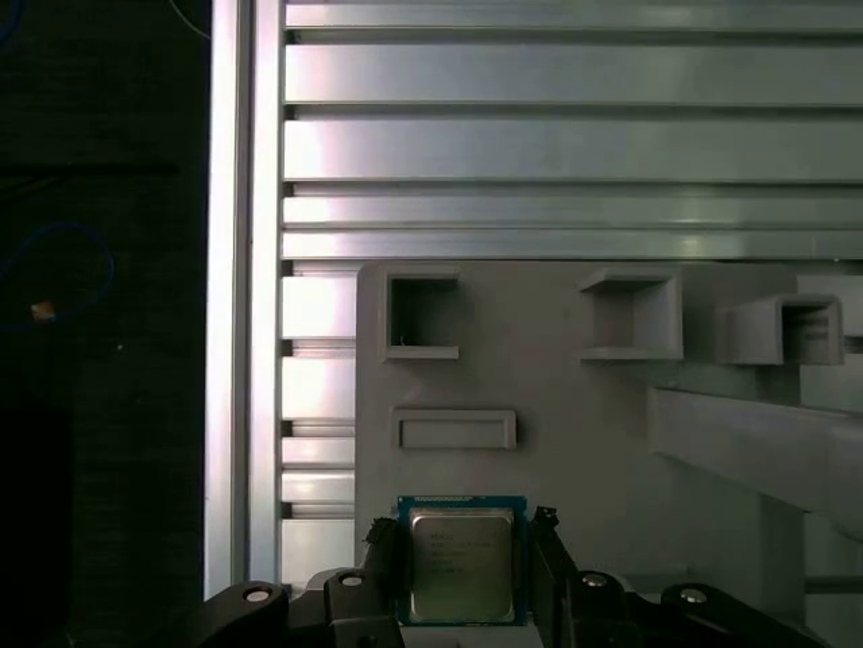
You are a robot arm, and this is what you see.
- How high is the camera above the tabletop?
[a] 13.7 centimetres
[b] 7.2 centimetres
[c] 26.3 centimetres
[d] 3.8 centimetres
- c
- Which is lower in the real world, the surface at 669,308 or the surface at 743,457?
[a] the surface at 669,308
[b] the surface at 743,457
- a
